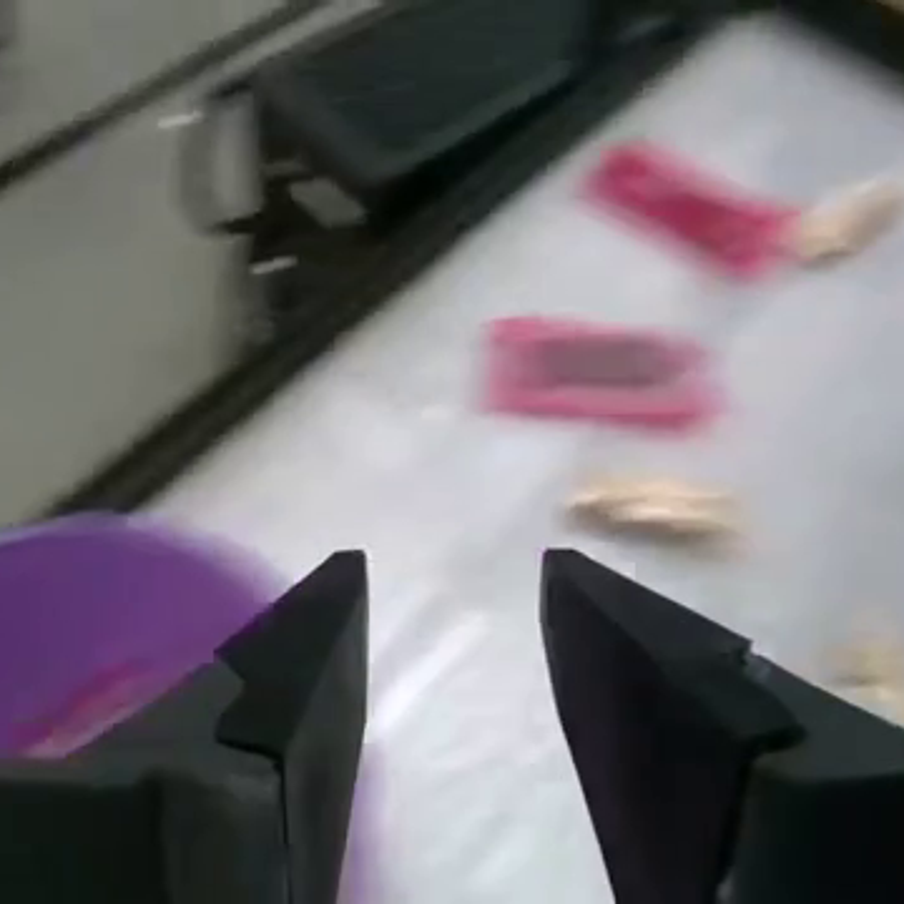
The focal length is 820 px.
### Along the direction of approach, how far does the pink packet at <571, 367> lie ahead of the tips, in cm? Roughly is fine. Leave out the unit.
30

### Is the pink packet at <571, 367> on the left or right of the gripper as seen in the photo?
right

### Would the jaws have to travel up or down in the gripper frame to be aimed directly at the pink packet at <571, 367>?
down

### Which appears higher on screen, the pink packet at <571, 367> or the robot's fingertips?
the pink packet at <571, 367>

